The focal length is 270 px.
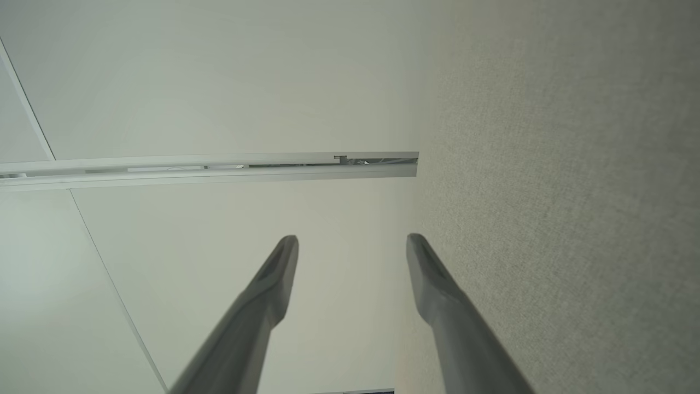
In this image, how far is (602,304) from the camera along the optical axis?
0.406ft

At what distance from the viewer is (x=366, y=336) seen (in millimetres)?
864

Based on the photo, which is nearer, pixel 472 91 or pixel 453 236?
pixel 472 91

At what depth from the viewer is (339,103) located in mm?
609

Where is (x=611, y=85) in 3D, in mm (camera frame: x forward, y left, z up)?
(116, -117, 60)

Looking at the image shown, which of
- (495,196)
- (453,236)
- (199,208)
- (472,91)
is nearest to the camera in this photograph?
(495,196)

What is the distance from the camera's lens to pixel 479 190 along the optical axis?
22.8cm

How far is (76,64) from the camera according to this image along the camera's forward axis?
516 mm

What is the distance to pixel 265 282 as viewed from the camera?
0.272 feet

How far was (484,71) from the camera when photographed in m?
0.22

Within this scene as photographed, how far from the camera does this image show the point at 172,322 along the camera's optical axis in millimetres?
776

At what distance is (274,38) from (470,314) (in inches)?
24.91

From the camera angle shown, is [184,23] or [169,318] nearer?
[184,23]

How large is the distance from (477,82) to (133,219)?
2.544ft

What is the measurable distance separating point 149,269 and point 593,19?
906mm

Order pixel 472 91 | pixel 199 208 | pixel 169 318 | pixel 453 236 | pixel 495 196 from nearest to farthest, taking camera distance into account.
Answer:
pixel 495 196 → pixel 472 91 → pixel 453 236 → pixel 199 208 → pixel 169 318

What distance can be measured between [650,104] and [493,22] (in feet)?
0.52

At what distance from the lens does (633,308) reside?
111 millimetres

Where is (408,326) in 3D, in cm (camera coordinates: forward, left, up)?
(45.4, -9.8, -18.3)

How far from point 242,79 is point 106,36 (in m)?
0.27

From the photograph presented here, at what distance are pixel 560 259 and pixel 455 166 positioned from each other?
0.15m

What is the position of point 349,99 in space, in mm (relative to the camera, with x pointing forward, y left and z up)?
(607, 4, 269)

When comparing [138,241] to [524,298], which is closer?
[524,298]
